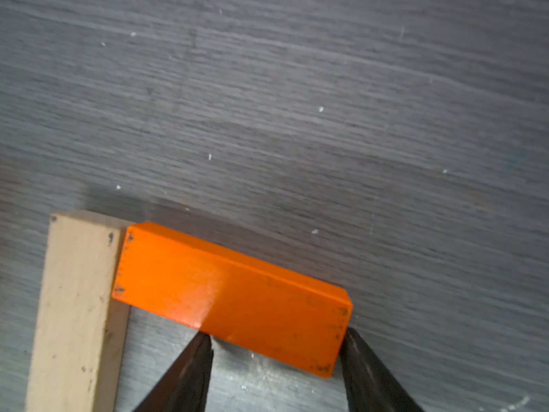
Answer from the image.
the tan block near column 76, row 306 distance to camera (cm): 9.5
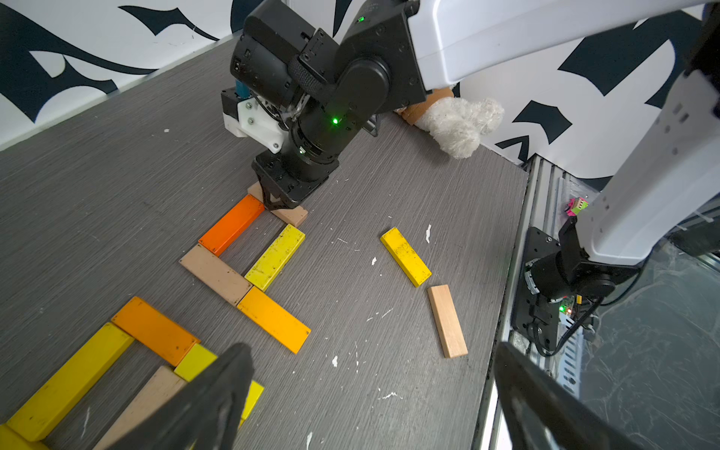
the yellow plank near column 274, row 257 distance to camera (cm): 34.1
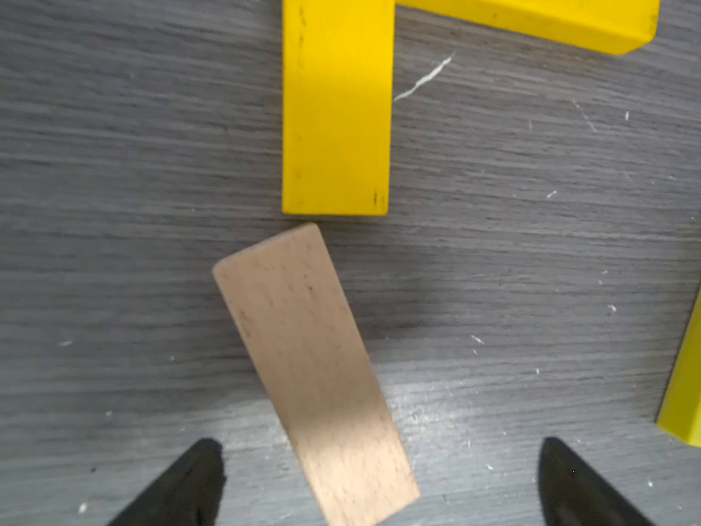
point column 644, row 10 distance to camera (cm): 10.9
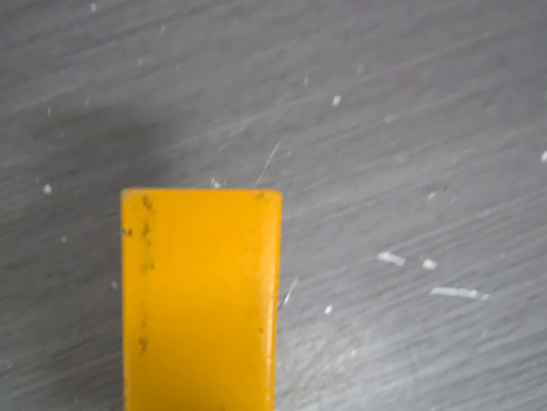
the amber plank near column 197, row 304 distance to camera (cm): 7.1
